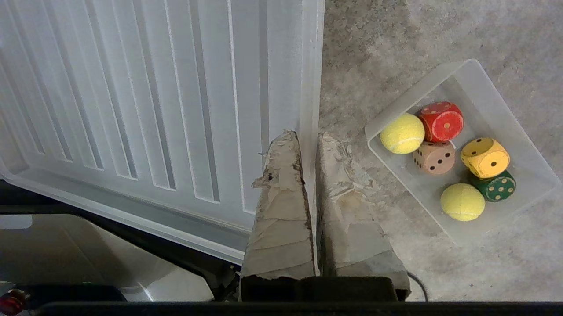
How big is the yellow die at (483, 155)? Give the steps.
Real size ~ 6.6 cm
Opposite edges: (472, 140), (498, 175)
Apparent size = sqrt((498 - 472)**2 + (175 - 140)**2) = 44 px
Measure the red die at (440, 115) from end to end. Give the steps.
Real size ~ 6.3 cm
Opposite edges: (436, 102), (448, 141)
Apparent size = sqrt((448 - 436)**2 + (141 - 102)**2) = 41 px
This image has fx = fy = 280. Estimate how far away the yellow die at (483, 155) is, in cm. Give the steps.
Distance from the camera = focal length * real size / apparent size = 280 * 6.6 / 44 = 42.0 cm
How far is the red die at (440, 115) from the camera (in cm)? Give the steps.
Distance from the camera = focal length * real size / apparent size = 280 * 6.3 / 41 = 43.0 cm
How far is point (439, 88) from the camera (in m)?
0.442
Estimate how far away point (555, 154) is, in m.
0.478
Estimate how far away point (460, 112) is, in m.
0.413
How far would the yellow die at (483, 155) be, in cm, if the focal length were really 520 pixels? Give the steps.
Distance from the camera = focal length * real size / apparent size = 520 * 6.6 / 44 = 78.0 cm
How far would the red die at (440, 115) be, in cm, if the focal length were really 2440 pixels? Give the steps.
Distance from the camera = focal length * real size / apparent size = 2440 * 6.3 / 41 = 374.9 cm
